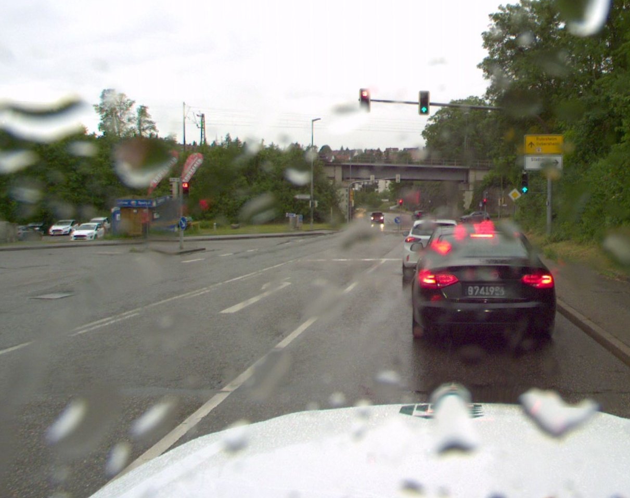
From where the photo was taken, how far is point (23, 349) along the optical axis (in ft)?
22.6

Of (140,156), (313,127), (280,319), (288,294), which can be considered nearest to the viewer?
(280,319)

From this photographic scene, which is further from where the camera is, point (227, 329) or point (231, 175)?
point (231, 175)

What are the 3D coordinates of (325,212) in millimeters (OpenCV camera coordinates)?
(1814, -4642, 64829)

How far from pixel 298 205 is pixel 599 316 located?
5846cm

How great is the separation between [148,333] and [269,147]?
6816 centimetres

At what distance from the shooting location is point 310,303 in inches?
356

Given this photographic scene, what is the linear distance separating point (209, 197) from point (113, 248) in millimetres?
33568

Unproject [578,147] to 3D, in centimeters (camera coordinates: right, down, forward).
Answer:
(1232, -467, 2133)

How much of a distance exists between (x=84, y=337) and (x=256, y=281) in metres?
5.31

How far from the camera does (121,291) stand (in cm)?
1224

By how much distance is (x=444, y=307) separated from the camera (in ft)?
18.1

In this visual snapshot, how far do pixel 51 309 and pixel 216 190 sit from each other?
55458 millimetres

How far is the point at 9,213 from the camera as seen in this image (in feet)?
214

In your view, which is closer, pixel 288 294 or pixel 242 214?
pixel 288 294

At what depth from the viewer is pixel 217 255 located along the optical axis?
72.4 ft

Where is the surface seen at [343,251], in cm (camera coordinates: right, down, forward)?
(143, 10, 2246)

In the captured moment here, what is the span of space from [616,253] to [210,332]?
35.2 ft

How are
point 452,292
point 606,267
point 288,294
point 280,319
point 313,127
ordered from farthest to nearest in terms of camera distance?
point 313,127 > point 606,267 > point 288,294 > point 280,319 > point 452,292

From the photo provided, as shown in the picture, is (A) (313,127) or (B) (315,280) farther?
(A) (313,127)

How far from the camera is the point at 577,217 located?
58.8 feet

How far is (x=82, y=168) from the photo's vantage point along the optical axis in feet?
198

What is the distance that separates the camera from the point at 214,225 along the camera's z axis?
61.1 meters
